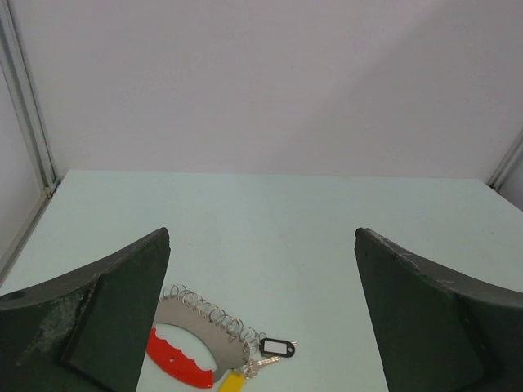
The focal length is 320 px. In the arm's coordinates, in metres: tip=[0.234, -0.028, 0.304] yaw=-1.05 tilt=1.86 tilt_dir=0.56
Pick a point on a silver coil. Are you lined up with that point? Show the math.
Silver coil: pixel (211, 312)
Going straight down, the gripper lands: below the picture
Error right in the picture ≈ -0.035 m
Error up in the picture ≈ 0.162 m
Picture right, in the arm's axes = (cos(yaw), sin(yaw)) = (cos(-1.05), sin(-1.05)) = (0.498, -0.867)
Picture up, in the arm's axes = (-sin(yaw), cos(yaw)) = (0.867, 0.498)
Move = error right · picture right + error up · picture up = -0.035 · (0.498, -0.867) + 0.162 · (0.867, 0.498) = (0.123, 0.111) m
Target = tip + move = (0.234, -0.028) + (0.123, 0.111) = (0.357, 0.083) m
Length of the move = √(0.123² + 0.111²) = 0.166 m
Lined up (within 0.02 m)? 0.166 ≥ 0.02, so no
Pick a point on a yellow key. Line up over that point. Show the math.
Yellow key: pixel (237, 380)
Going straight down, the gripper lands: below the picture
Error right in the picture ≈ 0.007 m
Error up in the picture ≈ 0.075 m
Picture right, in the arm's axes = (cos(yaw), sin(yaw)) = (cos(-1.05), sin(-1.05)) = (0.498, -0.867)
Picture up, in the arm's axes = (-sin(yaw), cos(yaw)) = (0.867, 0.498)
Move = error right · picture right + error up · picture up = 0.007 · (0.498, -0.867) + 0.075 · (0.867, 0.498) = (0.069, 0.031) m
Target = tip + move = (0.234, -0.028) + (0.069, 0.031) = (0.303, 0.003) m
Length of the move = √(0.069² + 0.031²) = 0.076 m
Lined up already (within 0.02 m)? 0.076 ≥ 0.02, so no
